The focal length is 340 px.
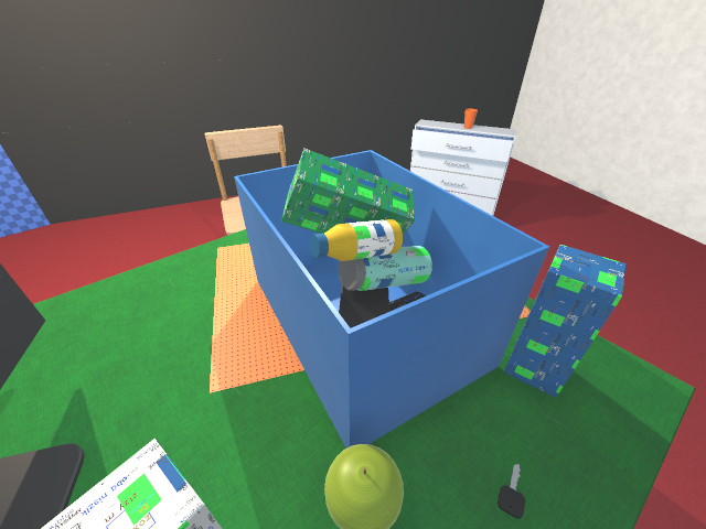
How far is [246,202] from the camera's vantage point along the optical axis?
0.510 meters

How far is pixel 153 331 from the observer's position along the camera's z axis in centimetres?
56.8

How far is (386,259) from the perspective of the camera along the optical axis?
0.492 m

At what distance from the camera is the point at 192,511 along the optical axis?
18.8 centimetres

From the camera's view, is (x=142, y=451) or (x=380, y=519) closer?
(x=142, y=451)

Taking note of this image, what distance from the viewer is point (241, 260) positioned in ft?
2.388

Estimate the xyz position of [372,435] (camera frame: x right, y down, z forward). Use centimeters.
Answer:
(2.4, 21.0, 41.1)

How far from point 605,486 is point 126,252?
2.778 m

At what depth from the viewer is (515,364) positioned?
48.1 cm

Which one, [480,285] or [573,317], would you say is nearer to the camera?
[480,285]

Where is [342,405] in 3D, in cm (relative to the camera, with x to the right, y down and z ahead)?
(-1.1, 15.3, 36.5)

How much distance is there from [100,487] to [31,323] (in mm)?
395

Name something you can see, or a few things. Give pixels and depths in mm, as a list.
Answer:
- box [343,196]: 459 mm
- jar [386,270]: 489 mm
- key [512,496]: 371 mm

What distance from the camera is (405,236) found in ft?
2.033

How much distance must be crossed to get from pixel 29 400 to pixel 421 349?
1.786 ft

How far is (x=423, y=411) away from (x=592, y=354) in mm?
300

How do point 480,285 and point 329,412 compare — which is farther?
point 329,412

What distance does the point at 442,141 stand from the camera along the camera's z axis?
2.258m
